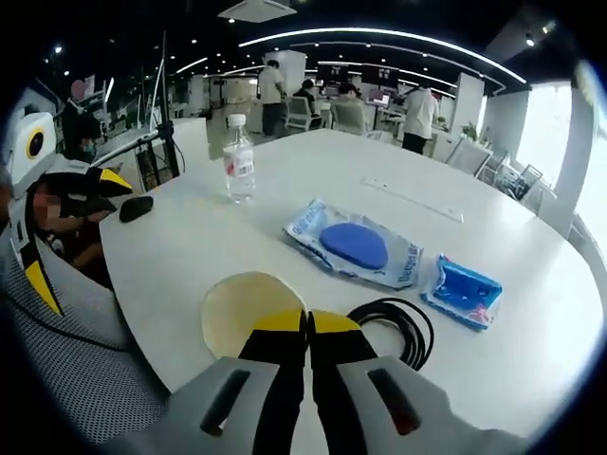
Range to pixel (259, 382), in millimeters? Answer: 47 millimeters.
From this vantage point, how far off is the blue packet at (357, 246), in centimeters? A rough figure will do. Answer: 29 centimeters.
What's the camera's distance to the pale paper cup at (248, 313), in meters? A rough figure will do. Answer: 0.12 meters.
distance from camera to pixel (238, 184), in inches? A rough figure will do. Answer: 14 inches.
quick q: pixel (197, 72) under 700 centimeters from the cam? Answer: Yes.
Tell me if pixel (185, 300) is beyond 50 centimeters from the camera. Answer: No.
